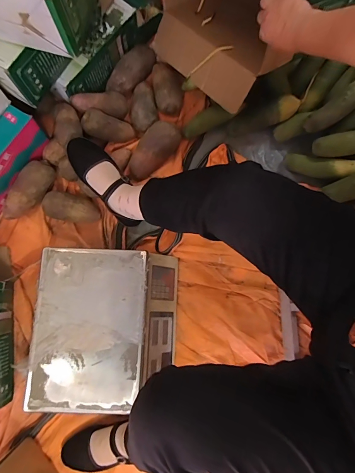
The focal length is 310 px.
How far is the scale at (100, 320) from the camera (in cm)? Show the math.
Edge pixels: (100, 249), (100, 413)
Real size ≈ 36.5 cm
Size in pixels = 413 - 249 = 164 px
Distance from the camera = focal length × real size / size in pixels = 310 × 36.5 / 164 = 69.0 cm
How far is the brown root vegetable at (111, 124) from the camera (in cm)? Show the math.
Edge pixels: (83, 115), (135, 137)
Real size ≈ 14.6 cm
Size in pixels = √((135 - 83)² + (137 - 115)²) = 56 px
Distance from the camera = focal length × real size / size in pixels = 310 × 14.6 / 56 = 80.8 cm
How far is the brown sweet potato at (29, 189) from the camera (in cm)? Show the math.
Edge pixels: (47, 162), (6, 218)
Real size ≈ 17.0 cm
Size in pixels = √((47 - 6)² + (218 - 162)²) = 69 px
Distance from the camera = focal length × real size / size in pixels = 310 × 17.0 / 69 = 76.4 cm
